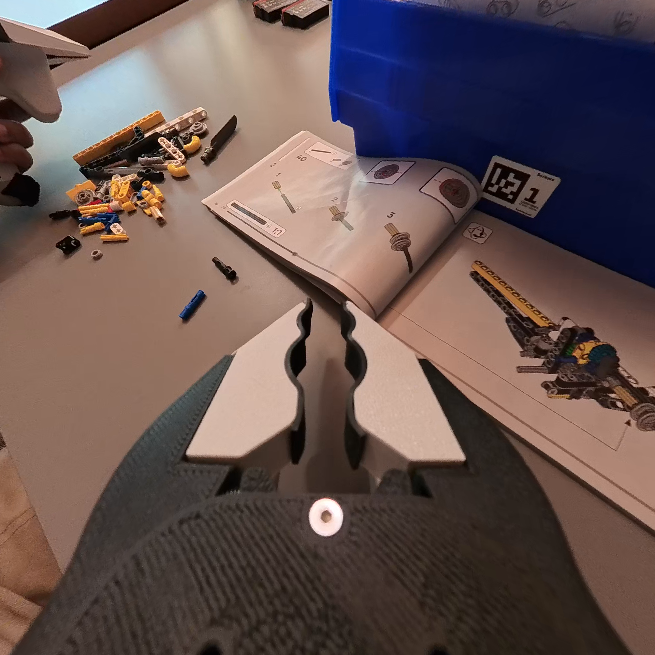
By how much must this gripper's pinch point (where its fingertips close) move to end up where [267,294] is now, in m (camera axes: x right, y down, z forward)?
(-0.043, -0.009, 0.044)

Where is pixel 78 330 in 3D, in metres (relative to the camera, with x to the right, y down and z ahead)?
(-0.181, 0.002, 0.200)

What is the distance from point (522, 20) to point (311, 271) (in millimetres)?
150

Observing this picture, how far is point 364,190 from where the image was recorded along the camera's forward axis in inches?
8.21

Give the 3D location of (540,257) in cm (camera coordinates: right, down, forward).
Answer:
(14.2, -4.7, 18.4)

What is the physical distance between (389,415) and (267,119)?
13.17 inches

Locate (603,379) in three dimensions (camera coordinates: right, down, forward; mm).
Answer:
(149, 28, 148)

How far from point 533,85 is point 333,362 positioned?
17.1 centimetres

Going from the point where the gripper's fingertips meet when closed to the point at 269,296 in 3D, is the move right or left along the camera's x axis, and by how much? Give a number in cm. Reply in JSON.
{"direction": "left", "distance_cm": 4.1}

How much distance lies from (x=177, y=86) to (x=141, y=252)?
10.44 inches

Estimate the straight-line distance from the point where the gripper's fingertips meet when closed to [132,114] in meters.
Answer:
0.373

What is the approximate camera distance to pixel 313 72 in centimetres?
32.1

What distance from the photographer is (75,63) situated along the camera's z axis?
1.322ft

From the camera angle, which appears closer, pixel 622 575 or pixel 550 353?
pixel 622 575

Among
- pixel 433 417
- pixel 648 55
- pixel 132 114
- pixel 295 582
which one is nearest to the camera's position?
pixel 295 582

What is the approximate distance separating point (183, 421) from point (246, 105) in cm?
36.5

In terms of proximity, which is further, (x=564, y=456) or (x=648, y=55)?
(x=564, y=456)

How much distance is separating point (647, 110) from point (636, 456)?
0.153 m

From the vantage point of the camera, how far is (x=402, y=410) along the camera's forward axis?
7.5 centimetres

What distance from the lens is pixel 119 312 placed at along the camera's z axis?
0.666 feet

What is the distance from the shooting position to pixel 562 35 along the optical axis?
0.369ft

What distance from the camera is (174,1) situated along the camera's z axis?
0.470 m

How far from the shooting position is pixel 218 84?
33.3 cm

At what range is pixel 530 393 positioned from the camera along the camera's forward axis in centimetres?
14.9

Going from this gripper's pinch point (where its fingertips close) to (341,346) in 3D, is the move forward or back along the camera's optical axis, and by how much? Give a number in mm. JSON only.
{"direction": "forward", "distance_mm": 21}

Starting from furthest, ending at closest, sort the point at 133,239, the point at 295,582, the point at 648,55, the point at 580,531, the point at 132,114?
the point at 132,114 → the point at 133,239 → the point at 580,531 → the point at 648,55 → the point at 295,582

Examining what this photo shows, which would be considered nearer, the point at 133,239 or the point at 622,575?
the point at 622,575
